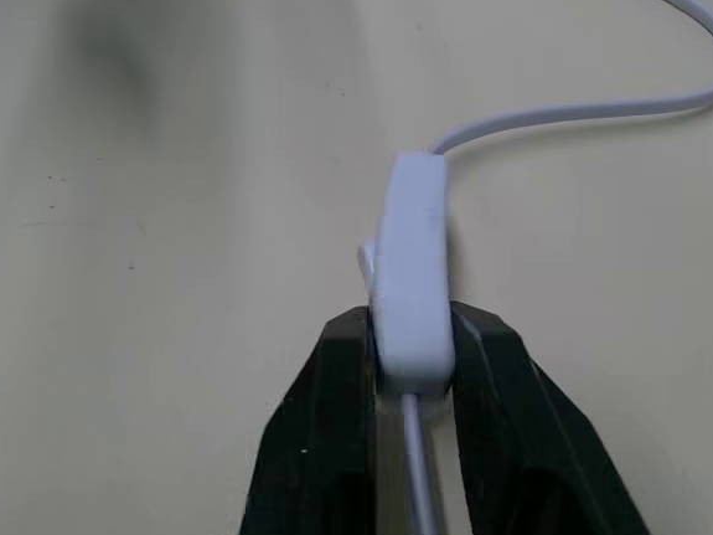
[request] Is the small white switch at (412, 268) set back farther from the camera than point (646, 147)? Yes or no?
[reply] no
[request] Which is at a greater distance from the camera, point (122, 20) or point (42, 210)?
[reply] point (122, 20)
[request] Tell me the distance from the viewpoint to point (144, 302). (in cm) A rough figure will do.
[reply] 13 centimetres
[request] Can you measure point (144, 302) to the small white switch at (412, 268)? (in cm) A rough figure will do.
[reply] 7 centimetres
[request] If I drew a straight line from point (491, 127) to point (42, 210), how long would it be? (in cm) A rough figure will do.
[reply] 14 centimetres
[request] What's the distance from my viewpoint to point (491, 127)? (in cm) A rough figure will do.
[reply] 15 centimetres
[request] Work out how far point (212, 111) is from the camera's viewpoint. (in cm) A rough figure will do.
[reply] 17 centimetres
